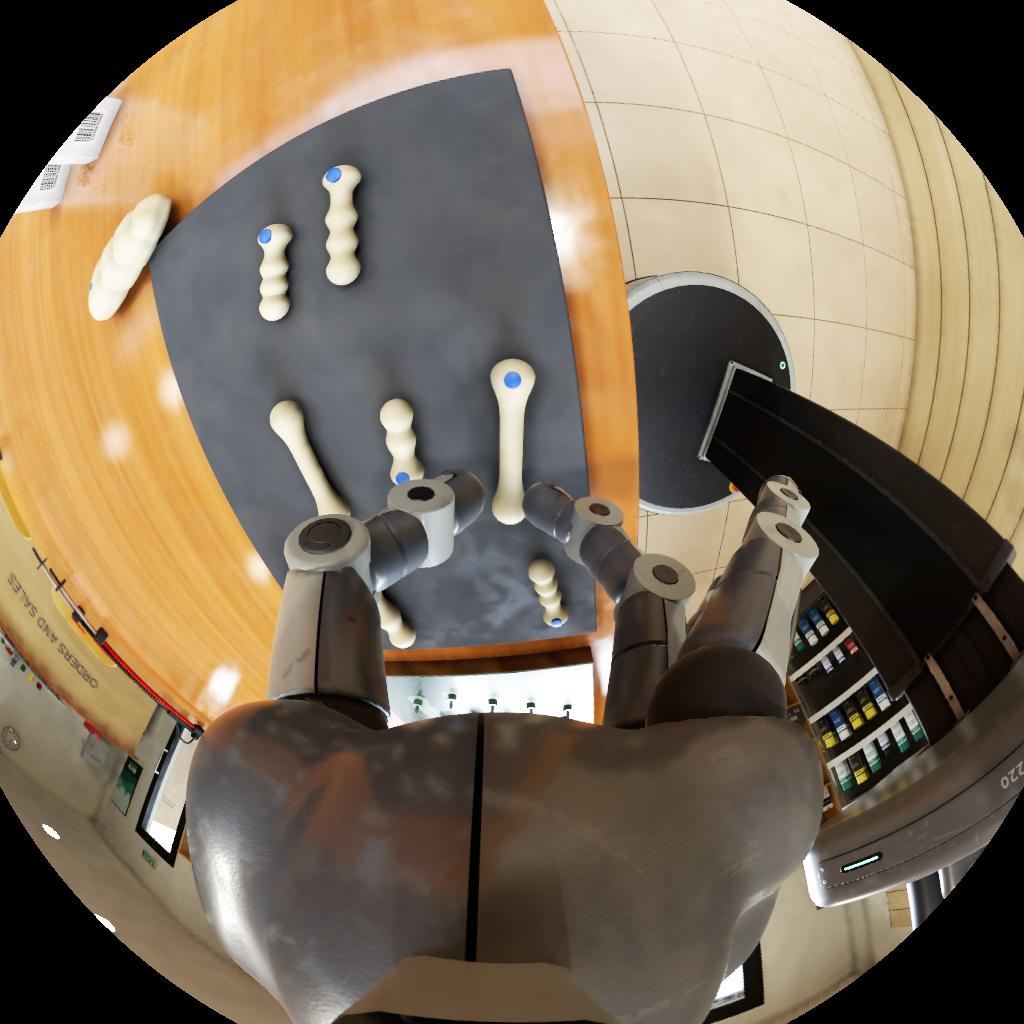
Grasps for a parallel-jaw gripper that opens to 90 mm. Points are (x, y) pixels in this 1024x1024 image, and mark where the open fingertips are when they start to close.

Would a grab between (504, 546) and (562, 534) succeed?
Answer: No

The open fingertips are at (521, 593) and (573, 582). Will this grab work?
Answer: Yes

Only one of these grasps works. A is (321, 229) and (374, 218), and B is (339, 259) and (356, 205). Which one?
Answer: A

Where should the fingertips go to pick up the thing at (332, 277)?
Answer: [[316, 234], [380, 218]]

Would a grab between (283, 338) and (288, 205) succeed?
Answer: Yes

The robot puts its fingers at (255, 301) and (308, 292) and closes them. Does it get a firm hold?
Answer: Yes

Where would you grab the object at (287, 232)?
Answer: [[257, 277], [305, 266]]

